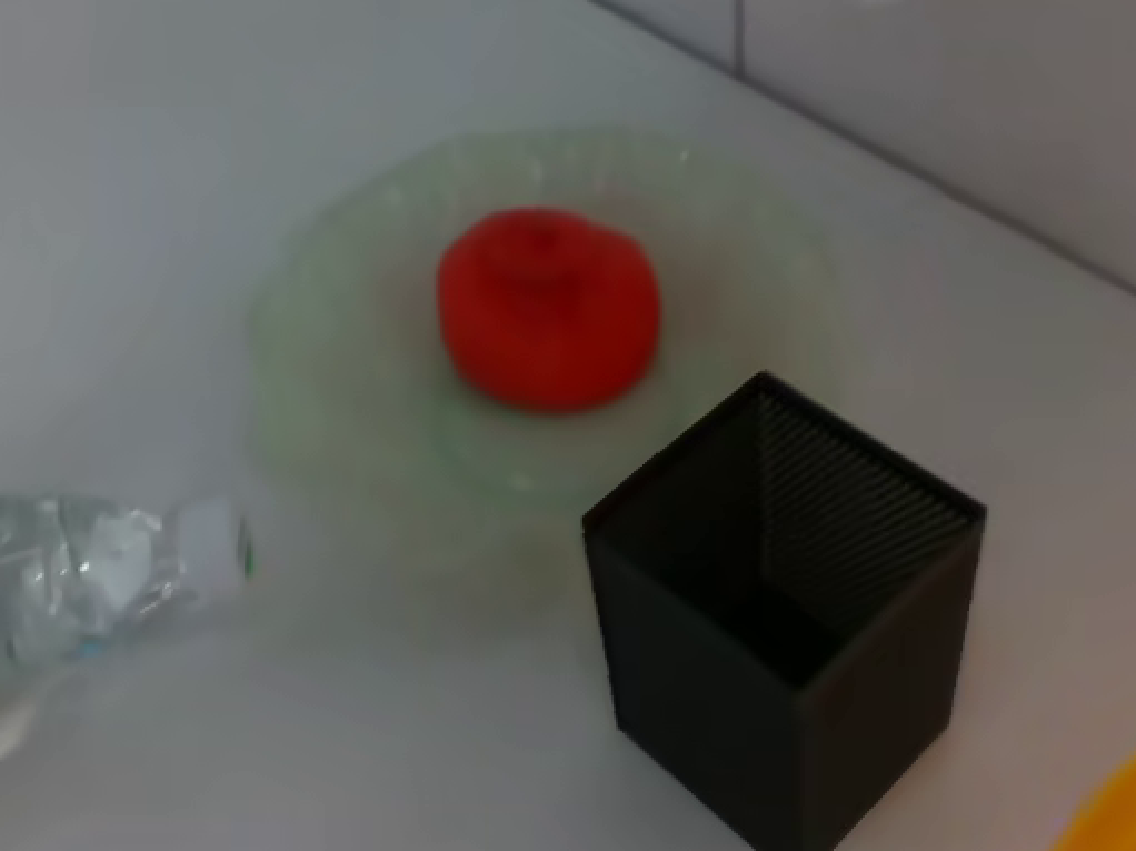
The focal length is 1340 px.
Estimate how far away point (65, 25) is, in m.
0.767
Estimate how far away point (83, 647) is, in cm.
45.5
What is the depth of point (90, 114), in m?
0.701
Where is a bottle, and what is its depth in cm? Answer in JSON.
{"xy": [38, 576], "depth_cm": 43.6}
